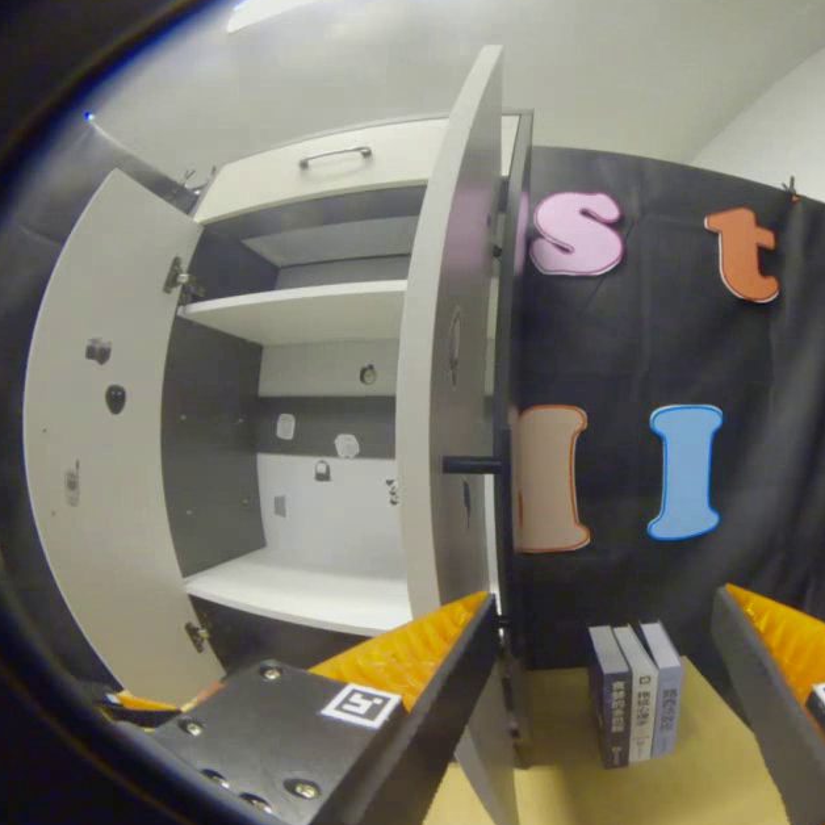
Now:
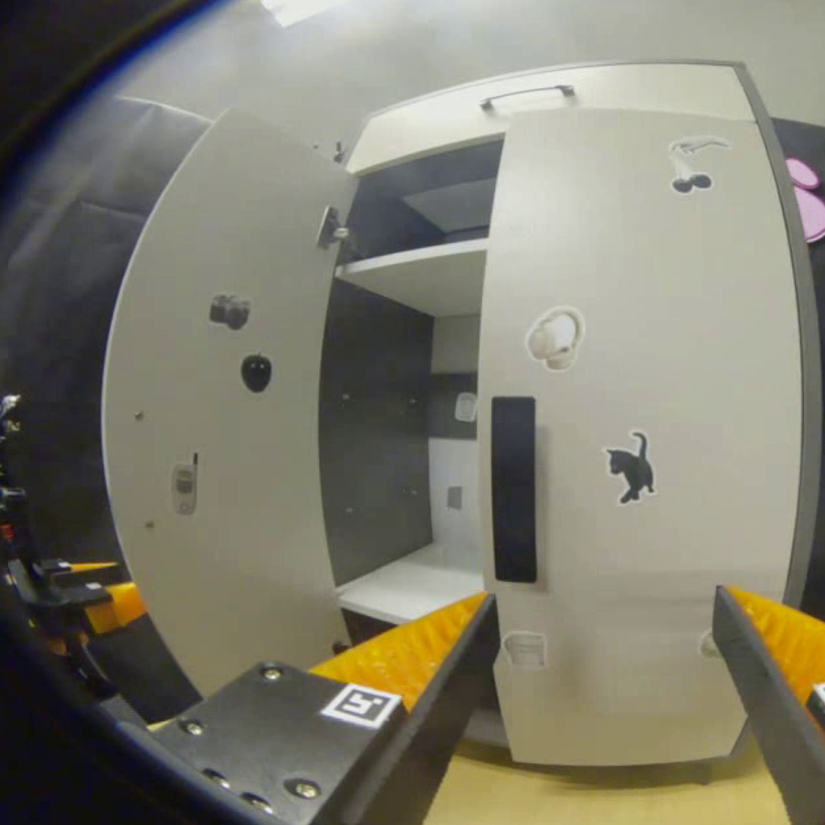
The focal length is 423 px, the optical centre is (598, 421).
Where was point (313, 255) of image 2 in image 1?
[159, 298]
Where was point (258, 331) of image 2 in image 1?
[116, 365]
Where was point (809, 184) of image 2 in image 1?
[610, 218]
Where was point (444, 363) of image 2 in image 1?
[271, 387]
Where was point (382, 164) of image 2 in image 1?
[222, 216]
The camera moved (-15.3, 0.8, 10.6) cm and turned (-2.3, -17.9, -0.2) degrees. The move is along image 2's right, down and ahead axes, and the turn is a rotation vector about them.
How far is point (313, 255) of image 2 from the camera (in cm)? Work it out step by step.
Same point in image 1: (159, 298)
Lens distortion: too large to triangulate
Estimated depth ~ 38.7 cm
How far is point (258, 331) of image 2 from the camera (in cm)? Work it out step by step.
Same point in image 1: (116, 365)
Lens distortion: too large to triangulate
Estimated depth ~ 32.4 cm
